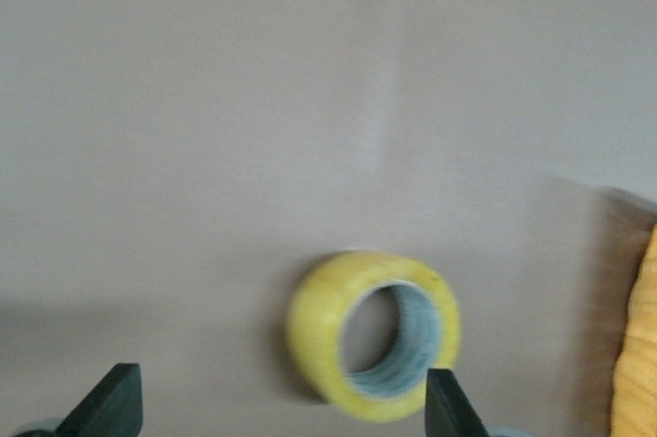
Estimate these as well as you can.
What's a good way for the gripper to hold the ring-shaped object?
Pinch its rim, one finger inside the hole.
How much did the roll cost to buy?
I can't tell its price from the photo.
Should the hand be moved left or right to match up with the tape at pixel 324,337?
right
What's the along-axis gap between the gripper tips and the tape at pixel 324,337? Roughly is fine. Write numbers in words.
thirteen centimetres
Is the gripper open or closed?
The gripper is open, with its two dark fingers spread wide apart.
